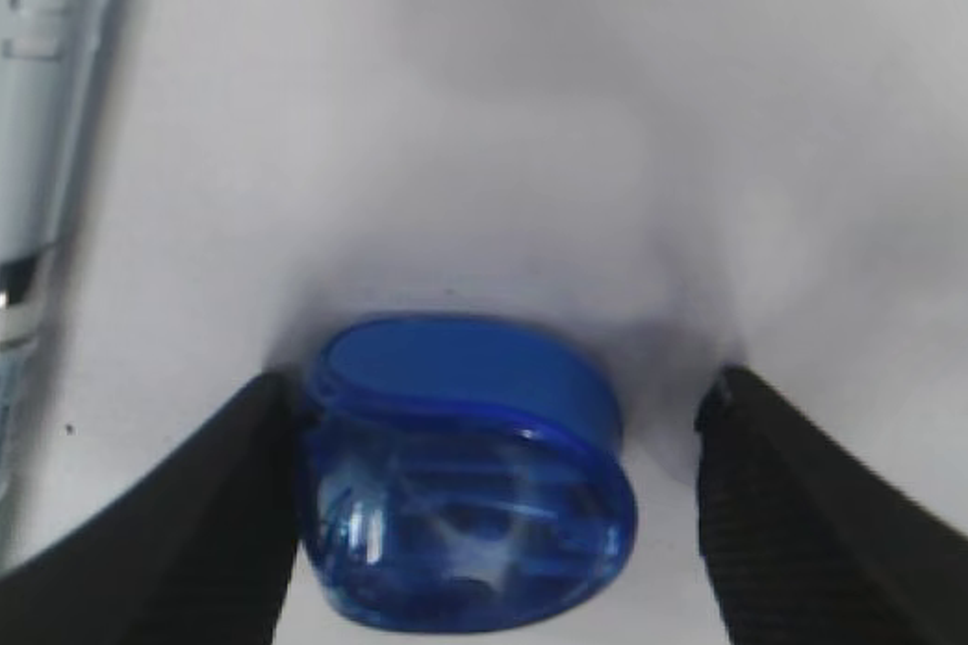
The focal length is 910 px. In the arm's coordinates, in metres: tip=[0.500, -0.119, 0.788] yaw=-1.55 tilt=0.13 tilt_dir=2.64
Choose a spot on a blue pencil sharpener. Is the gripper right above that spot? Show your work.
Blue pencil sharpener: pixel (464, 475)
Where the gripper would land: (494, 398)
Gap right in the image ≈ -0.002 m
Gap up in the image ≈ 0.008 m, ignoring height (the point only appears below the landing spot because of the viewpoint)
Image right, in the arm's axes = (cos(yaw), sin(yaw)) = (cos(-1.55), sin(-1.55)) = (0.021, -1.000)
Image up, in the arm's axes = (-sin(yaw), cos(yaw)) = (1.000, 0.021)
Move = gap right × image right + gap up × image up = -0.002 × (0.021, -1.000) + 0.008 × (1.000, 0.021) = (0.008, 0.002) m
New position = tip + move = (0.500, -0.119) + (0.008, 0.002) = (0.508, -0.117) m
Distance to move = √(0.008² + 0.002²) = 0.008 m
Lined up (within 0.02 m)? 0.008 < 0.02, so yes
